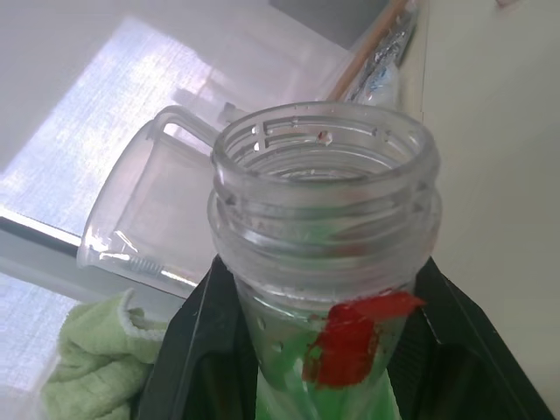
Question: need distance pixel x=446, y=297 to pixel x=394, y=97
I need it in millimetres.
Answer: 359 millimetres

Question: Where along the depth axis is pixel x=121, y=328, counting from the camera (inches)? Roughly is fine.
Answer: 11 inches

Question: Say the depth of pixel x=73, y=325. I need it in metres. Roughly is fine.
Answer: 0.32 metres

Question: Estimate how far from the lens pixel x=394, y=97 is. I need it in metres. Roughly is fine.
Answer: 0.38 metres

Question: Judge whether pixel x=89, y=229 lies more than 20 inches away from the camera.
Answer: no

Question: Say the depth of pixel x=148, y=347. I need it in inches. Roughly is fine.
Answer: 11 inches

